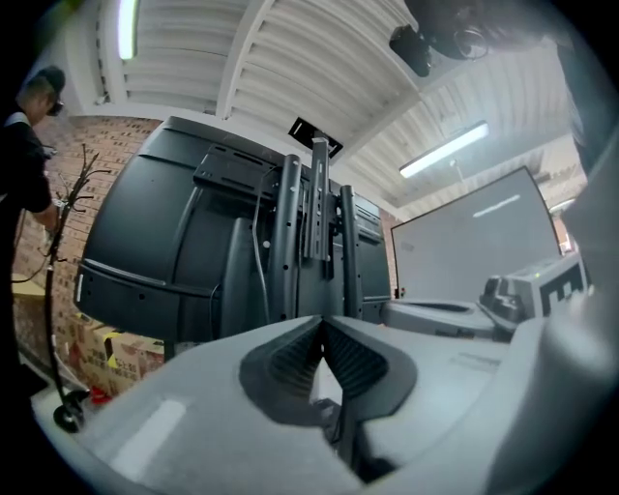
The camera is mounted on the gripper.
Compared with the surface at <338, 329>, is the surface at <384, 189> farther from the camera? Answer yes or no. Yes.
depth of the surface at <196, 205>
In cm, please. 29.9 cm.
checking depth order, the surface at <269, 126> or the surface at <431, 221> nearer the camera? The surface at <431, 221>.
